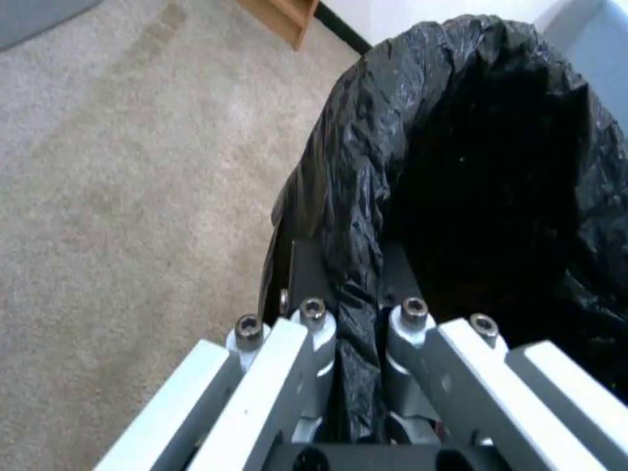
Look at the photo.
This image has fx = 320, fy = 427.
<question>What's the front-to-back distance from the surface at column 19, row 212 to the surface at column 134, row 116, relative to the camera? Answer in a sentence.</question>
<answer>From the viewpoint, the surface at column 134, row 116 is farther than the surface at column 19, row 212 by approximately 16 centimetres.</answer>
<question>How much distance separates the camera from the surface at column 90, row 166? Answer in a sentence.</question>
<answer>From the look of it, the surface at column 90, row 166 is 42 centimetres from the camera.</answer>
<question>Which is nearer to us in this shot, the surface at column 286, row 144 or the surface at column 357, row 337? Answer in a sentence.</question>
<answer>The nearer to the camera, of the surface at column 286, row 144 and the surface at column 357, row 337, is the surface at column 357, row 337.</answer>
<question>Range to the surface at column 399, row 21? Answer in a sentence.</question>
<answer>The surface at column 399, row 21 sits 122 centimetres from the camera.</answer>
<question>Checking: how far is the surface at column 90, row 166 from the surface at column 19, row 212? Answer in a sentence.</question>
<answer>The direct distance between the surface at column 90, row 166 and the surface at column 19, row 212 works out to 9 centimetres.</answer>
<question>What distance is the surface at column 360, row 411 from the camera at? Answer in a sentence.</question>
<answer>In camera coordinates, the surface at column 360, row 411 has a depth of 8 centimetres.</answer>
<question>What distance is there between the surface at column 134, row 116 and the surface at column 286, row 144? Answer in a sentence.</question>
<answer>The distance of the surface at column 134, row 116 from the surface at column 286, row 144 is about 30 centimetres.</answer>
<question>Find the distance between the surface at column 399, row 21 and the surface at column 360, row 411. Answer in a sentence.</question>
<answer>A straight line from the surface at column 399, row 21 to the surface at column 360, row 411 would be 134 centimetres long.</answer>
